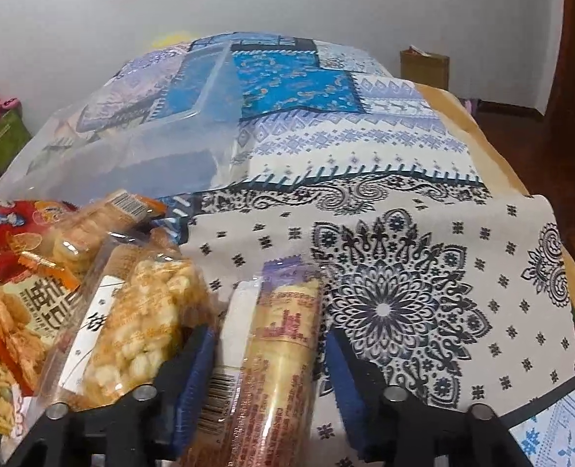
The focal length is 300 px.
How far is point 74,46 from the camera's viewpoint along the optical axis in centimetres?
97.7

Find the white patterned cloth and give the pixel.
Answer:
(423,281)

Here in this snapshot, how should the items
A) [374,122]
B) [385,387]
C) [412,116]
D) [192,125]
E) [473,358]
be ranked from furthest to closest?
1. [412,116]
2. [374,122]
3. [192,125]
4. [473,358]
5. [385,387]

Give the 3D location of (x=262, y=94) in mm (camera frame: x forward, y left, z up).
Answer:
(316, 26, 158)

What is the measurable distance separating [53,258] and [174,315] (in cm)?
9.8

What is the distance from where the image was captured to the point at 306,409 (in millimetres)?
97

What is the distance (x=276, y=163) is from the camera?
9.25 inches

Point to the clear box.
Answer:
(159, 134)

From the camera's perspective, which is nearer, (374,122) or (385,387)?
(385,387)

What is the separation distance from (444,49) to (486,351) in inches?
64.37

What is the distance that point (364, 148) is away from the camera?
8.91 inches

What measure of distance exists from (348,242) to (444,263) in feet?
0.167

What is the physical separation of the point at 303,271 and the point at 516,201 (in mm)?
125

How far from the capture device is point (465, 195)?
19.3 centimetres

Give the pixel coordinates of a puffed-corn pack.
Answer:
(144, 330)

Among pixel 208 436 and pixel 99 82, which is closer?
pixel 208 436

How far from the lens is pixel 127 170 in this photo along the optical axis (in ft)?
0.656

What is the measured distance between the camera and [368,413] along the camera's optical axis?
67 mm

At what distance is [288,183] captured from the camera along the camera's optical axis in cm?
22.1

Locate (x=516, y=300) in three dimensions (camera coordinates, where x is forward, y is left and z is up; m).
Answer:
(0.121, -0.119, -0.030)
